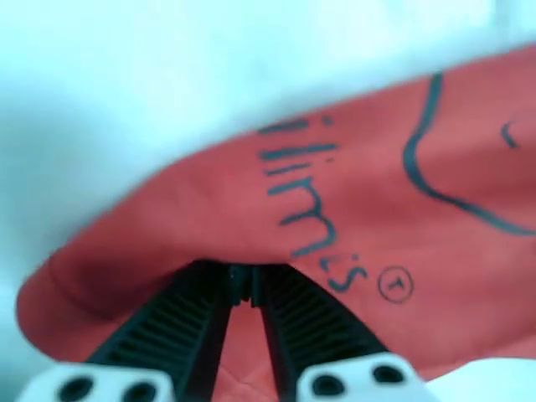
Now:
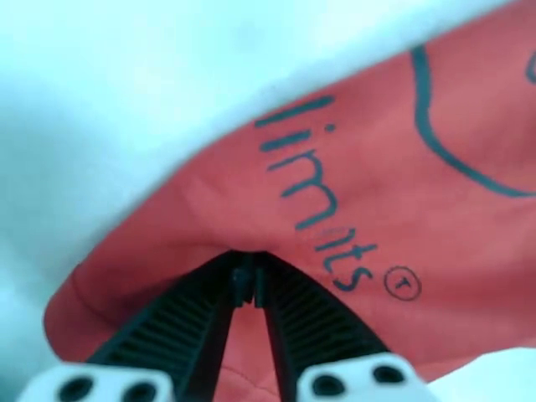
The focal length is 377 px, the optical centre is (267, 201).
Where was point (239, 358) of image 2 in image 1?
hidden
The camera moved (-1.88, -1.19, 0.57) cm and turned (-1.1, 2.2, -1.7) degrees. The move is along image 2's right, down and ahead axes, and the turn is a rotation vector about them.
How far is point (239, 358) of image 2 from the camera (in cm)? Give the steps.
In image 1: hidden, so can't triangulate
Depth ≈ 15.3 cm
